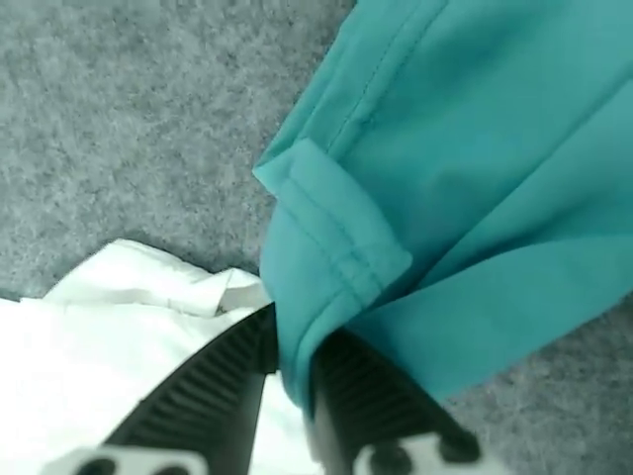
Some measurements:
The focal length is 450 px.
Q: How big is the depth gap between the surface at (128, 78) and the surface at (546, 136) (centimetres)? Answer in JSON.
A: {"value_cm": 2.2}
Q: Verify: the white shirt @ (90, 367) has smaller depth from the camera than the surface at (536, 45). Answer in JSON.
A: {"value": false}
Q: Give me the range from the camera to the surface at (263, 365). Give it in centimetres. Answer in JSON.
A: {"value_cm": 11.4}
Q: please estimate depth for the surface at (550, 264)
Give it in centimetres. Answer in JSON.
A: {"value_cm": 13.4}
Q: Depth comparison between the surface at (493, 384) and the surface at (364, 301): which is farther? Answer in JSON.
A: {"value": "surface at (493, 384)"}
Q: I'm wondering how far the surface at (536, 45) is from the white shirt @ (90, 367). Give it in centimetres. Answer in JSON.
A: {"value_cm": 18.0}
